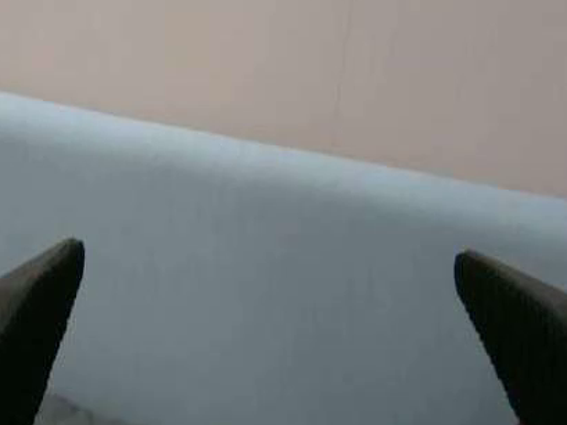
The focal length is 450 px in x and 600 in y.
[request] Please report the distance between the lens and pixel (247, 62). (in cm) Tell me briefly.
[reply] Looks like 81.5 cm.
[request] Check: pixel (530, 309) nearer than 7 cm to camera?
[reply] no
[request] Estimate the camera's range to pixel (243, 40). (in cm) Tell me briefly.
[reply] Roughly 81.0 cm from the viewpoint.
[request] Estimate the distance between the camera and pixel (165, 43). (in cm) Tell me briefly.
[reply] 81.2 cm.
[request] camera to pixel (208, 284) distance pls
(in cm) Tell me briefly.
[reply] Pixel (208, 284) sits about 70.9 cm away.
